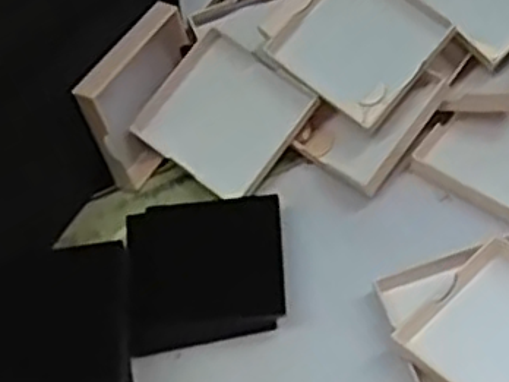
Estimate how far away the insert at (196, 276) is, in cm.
43.4
